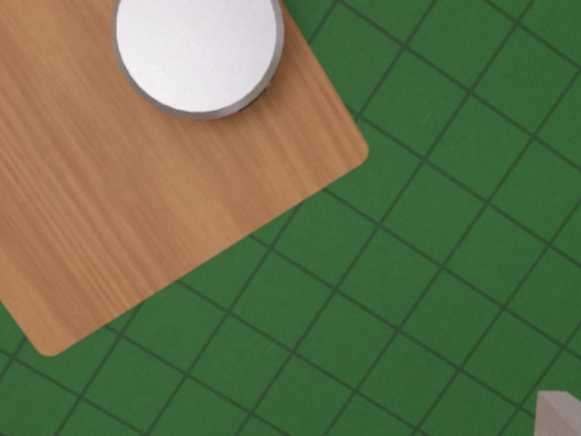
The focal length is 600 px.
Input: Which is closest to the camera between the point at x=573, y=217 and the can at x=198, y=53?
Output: the can at x=198, y=53
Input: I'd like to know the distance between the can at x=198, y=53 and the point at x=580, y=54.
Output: 212 mm
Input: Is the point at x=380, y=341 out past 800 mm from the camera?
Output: no
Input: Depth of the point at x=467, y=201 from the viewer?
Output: 348 mm
